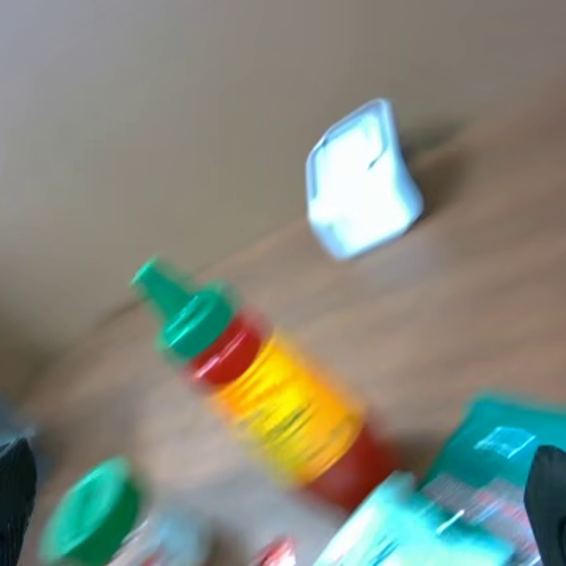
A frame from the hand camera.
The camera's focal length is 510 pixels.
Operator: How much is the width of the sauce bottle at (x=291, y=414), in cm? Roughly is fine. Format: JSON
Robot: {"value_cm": 5}
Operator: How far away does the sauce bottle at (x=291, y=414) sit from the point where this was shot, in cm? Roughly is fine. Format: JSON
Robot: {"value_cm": 25}
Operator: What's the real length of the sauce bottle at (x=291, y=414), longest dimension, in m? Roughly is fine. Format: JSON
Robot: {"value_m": 0.17}
